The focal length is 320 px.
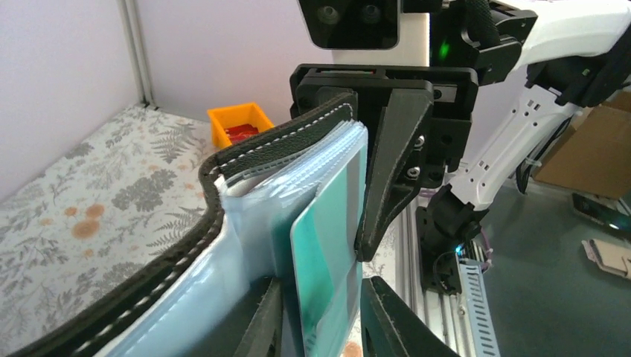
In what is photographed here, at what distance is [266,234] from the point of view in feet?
0.265

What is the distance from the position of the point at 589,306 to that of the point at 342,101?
73.4 centimetres

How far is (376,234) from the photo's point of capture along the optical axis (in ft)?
0.435

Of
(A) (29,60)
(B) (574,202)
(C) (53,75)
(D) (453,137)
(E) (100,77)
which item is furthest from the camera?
(B) (574,202)

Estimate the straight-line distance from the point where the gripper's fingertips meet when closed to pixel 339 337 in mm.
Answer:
47

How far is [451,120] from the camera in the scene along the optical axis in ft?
0.572

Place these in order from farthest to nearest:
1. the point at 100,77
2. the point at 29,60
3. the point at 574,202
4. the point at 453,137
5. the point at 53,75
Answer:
the point at 574,202 → the point at 100,77 → the point at 53,75 → the point at 29,60 → the point at 453,137

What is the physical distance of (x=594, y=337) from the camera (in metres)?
0.543

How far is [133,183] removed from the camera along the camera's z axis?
0.637m

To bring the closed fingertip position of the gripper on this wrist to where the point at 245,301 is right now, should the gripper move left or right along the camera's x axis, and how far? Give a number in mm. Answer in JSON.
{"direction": "left", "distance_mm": 18}

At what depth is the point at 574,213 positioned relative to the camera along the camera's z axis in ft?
2.558

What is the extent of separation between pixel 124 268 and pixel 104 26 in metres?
0.524

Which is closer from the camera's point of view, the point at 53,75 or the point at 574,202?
the point at 53,75

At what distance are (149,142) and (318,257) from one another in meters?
0.751

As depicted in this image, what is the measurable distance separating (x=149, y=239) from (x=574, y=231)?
89.9 cm

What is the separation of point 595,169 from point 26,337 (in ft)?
3.830

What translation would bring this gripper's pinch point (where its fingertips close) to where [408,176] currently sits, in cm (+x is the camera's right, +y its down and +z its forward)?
(4.9, -3.5, 8.2)

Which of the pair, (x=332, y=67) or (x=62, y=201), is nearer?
(x=332, y=67)

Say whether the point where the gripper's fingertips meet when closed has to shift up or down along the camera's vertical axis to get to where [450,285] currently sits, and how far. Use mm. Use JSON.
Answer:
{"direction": "down", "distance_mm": 155}

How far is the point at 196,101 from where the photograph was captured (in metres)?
0.875

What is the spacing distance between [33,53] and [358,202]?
697mm

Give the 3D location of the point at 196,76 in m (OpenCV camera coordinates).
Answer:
(-0.309, -0.261, 0.825)

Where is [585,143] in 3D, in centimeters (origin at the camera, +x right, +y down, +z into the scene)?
(64.1, -8.0, 76.1)

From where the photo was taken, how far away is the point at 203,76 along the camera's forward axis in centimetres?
82.4

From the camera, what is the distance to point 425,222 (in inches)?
26.36

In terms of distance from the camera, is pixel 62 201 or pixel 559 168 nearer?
pixel 62 201

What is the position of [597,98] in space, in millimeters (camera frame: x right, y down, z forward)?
(340, -96, 385)
